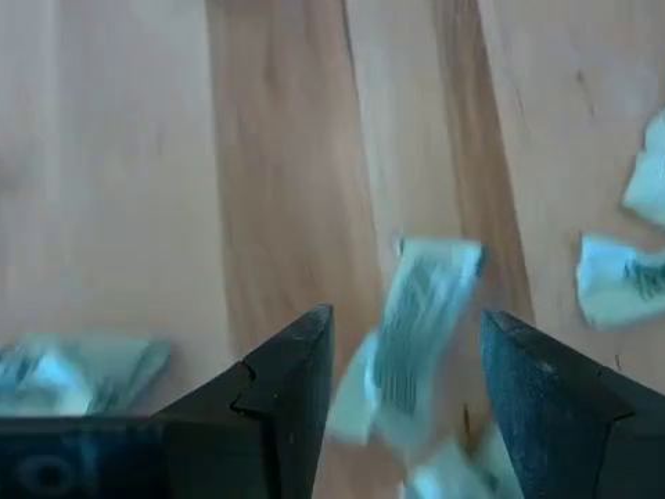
the surface at (564,94) further than 8.5 cm from cam
Yes or no?
yes
What is the distance between the surface at (322,132) and the surface at (636,64), measured point to point?
A string stretched from the surface at (322,132) to the surface at (636,64) would measure 11.0 cm.
When you look at this picture and think about how far things are from the camera, which would you say is nearer, the surface at (595,325) or the surface at (635,435)?
Of the surface at (595,325) and the surface at (635,435), the one in front from the camera's view is the surface at (635,435).
